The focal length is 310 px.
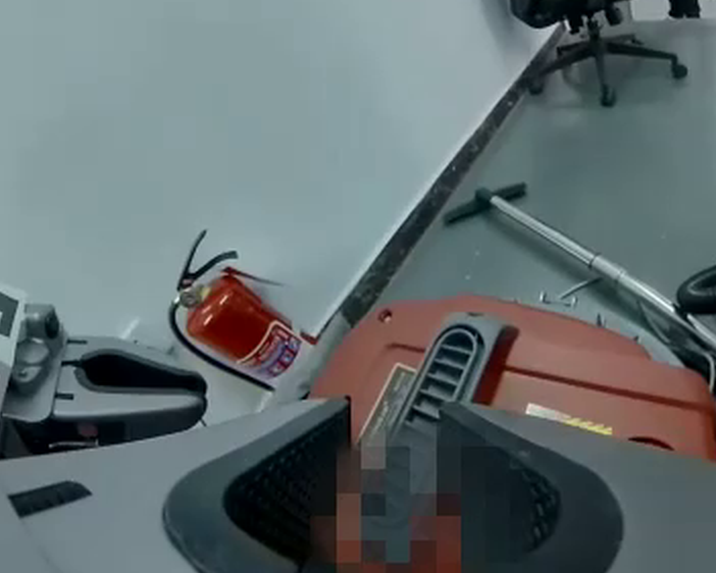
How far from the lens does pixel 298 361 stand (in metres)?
0.592

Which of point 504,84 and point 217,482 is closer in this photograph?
point 217,482

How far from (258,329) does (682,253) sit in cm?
86.8

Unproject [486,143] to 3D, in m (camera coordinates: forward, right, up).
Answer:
(1.015, 0.478, 0.534)

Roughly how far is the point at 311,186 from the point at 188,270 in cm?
32.5

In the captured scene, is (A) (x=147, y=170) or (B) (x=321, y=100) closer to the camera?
(A) (x=147, y=170)

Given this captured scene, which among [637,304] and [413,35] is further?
[413,35]

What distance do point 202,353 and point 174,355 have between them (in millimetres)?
77

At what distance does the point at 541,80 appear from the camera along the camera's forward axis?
1064 millimetres

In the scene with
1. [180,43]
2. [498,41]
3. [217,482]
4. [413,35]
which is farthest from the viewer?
[498,41]

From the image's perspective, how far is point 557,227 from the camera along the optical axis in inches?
26.43

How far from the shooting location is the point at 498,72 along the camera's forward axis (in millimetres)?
984

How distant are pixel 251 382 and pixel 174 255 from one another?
292mm

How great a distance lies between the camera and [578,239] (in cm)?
62.0

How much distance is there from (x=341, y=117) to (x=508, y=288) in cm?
56.4

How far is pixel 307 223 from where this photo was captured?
0.694 meters

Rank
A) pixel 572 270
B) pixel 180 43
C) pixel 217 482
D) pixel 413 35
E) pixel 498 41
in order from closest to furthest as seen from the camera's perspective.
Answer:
pixel 217 482
pixel 180 43
pixel 572 270
pixel 413 35
pixel 498 41

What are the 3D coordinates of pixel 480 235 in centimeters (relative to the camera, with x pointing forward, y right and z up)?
(79.0, 33.3, 13.6)

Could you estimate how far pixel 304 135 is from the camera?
2.060ft

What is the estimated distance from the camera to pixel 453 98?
87.2 cm

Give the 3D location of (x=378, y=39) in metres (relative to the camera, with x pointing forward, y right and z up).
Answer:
(0.652, 0.038, 0.638)

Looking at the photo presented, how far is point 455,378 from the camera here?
0.468ft

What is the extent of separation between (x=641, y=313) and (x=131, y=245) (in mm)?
939
